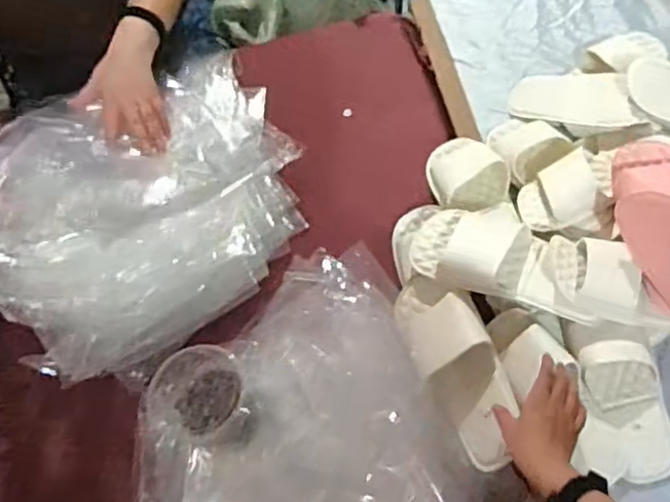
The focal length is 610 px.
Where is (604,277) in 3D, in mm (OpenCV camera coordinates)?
(328, 32, 683)

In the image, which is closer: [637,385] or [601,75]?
[637,385]

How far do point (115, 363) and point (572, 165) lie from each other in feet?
2.14

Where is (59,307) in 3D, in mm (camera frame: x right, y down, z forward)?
(-327, 72, 848)

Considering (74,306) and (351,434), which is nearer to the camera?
(351,434)

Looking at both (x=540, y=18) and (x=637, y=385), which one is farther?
(x=540, y=18)

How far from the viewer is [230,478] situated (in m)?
0.77

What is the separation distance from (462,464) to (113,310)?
48.1 cm

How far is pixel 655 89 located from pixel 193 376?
720 mm

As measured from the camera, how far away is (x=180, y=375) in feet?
2.59

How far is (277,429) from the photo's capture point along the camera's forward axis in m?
0.78

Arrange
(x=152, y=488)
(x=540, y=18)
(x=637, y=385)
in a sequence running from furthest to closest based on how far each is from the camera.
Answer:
(x=540, y=18) → (x=152, y=488) → (x=637, y=385)

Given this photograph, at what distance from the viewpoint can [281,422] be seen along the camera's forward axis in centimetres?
77.6

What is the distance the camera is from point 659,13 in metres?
0.90

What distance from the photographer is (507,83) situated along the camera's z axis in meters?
0.94

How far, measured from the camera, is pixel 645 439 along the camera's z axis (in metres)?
0.67

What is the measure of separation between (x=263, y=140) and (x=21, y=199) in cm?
34.1

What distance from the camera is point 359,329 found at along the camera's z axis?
75.7 centimetres

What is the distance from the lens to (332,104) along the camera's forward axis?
978 mm

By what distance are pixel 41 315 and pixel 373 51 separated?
597 millimetres

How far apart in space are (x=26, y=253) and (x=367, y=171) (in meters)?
0.46

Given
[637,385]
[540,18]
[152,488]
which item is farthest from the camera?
[540,18]

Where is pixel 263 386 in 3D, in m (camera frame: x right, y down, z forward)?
(-0.081, 0.171, 0.791)
